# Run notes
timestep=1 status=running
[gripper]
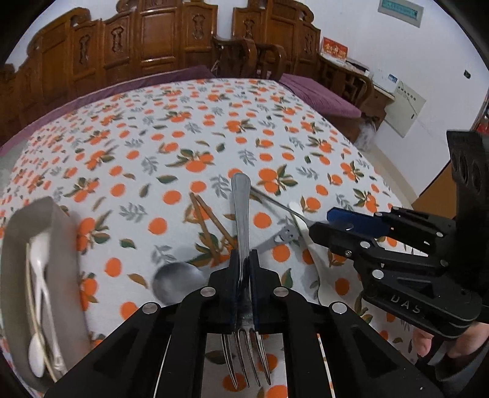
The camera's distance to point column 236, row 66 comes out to 24.1 inches.
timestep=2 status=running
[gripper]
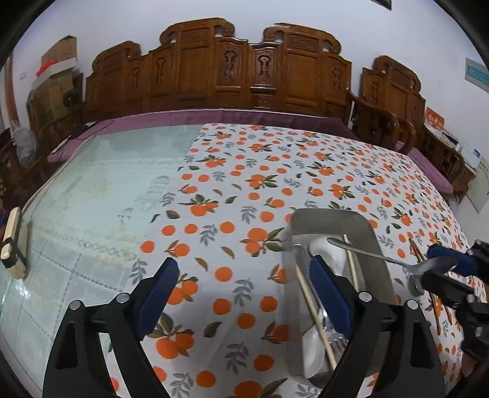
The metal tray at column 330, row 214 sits 9.3 inches from the camera.
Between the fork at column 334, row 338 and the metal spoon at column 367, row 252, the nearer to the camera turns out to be the fork.
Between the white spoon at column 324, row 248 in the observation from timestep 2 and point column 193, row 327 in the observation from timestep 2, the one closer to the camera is point column 193, row 327 in the observation from timestep 2.
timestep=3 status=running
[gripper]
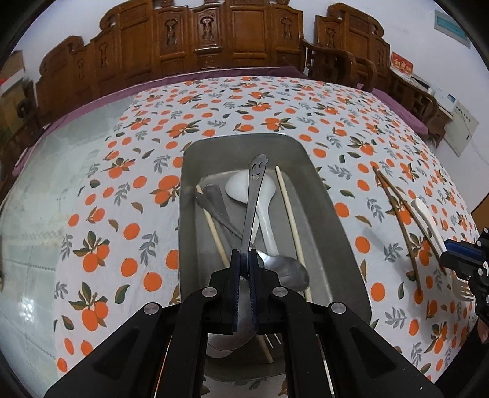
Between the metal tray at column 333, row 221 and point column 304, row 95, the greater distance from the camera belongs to point column 304, row 95.
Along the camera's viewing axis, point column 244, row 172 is 8.4 inches out.
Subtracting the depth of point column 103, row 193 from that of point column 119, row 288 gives -2.6 inches.
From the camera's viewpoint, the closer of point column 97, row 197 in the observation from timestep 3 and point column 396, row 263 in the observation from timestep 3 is point column 396, row 263 in the observation from timestep 3.
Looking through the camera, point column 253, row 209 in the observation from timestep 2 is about 11.9 inches away.
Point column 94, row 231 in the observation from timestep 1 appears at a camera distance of 6.5 inches.
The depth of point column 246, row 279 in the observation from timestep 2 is 8.6 inches.
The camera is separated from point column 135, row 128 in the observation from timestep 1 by 11.0 inches.
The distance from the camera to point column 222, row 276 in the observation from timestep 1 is 3.8 inches.
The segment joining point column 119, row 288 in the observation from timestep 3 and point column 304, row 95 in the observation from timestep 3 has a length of 20.3 inches.
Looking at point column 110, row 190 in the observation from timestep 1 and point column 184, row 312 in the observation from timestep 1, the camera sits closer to point column 184, row 312 in the observation from timestep 1.
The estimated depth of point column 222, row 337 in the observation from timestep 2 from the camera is 6.5 inches.
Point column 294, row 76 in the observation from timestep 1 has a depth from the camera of 40.2 inches.
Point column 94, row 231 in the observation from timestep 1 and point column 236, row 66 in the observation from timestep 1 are 30.3 inches apart.
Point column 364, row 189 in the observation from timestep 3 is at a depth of 8.8 inches.
